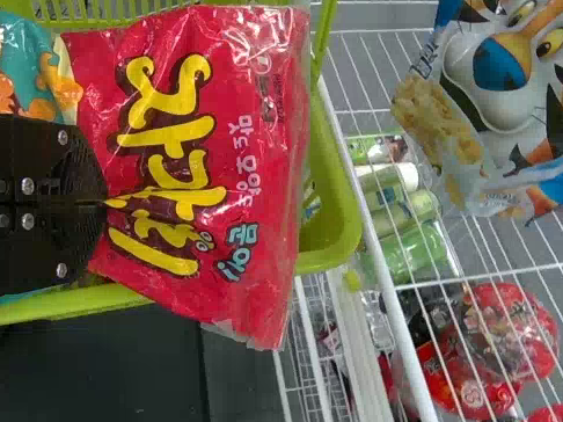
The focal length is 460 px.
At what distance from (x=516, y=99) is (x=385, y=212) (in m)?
0.327

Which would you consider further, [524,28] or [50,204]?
[524,28]

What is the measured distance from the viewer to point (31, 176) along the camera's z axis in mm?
127

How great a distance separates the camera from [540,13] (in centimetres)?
35.1

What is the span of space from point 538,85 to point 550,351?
25.9cm

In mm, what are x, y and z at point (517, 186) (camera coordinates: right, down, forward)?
(202, -22, 399)

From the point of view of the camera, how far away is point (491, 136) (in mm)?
388

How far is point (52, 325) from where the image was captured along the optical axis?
0.617m

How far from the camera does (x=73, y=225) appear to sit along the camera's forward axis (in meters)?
0.143

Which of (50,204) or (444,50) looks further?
(444,50)

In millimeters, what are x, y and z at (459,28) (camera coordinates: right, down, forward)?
(159, -164, 410)

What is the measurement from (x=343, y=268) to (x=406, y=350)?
31.7 cm

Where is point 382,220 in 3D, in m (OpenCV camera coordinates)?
(0.148, 0.014, 0.678)

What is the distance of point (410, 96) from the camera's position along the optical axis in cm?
46.5

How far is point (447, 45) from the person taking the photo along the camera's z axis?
418mm

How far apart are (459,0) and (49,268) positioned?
1.378 ft

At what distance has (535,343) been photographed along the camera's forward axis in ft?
1.481

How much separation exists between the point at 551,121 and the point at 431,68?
0.125 meters

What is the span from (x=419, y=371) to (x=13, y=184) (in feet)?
1.052

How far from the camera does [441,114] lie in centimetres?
43.1
